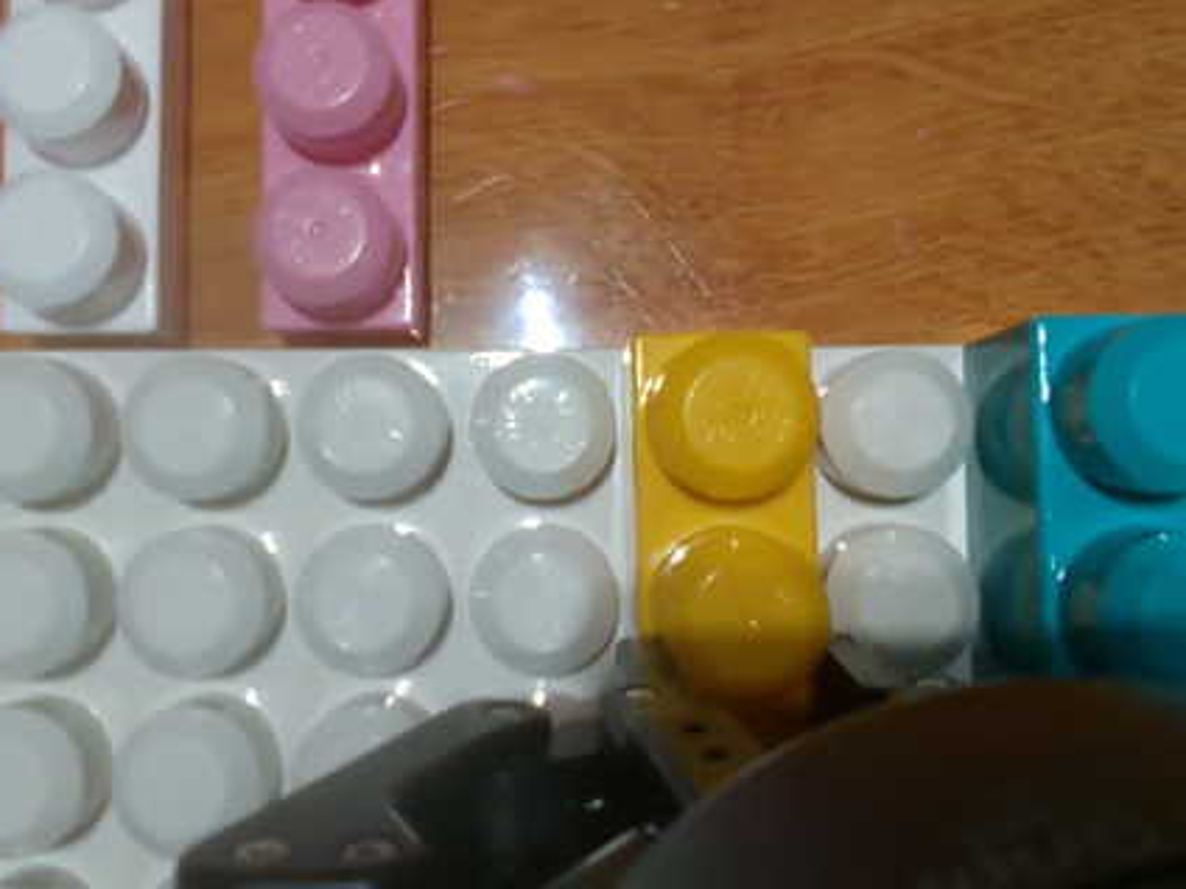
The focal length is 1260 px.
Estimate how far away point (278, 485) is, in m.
0.244
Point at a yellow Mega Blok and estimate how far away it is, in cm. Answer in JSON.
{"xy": [734, 610], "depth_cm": 18.2}
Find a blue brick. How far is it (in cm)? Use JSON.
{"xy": [1120, 398], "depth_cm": 18.8}
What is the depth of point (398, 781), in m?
0.123
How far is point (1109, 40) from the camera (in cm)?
26.9
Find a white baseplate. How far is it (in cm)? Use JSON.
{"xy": [462, 512], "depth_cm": 23.9}
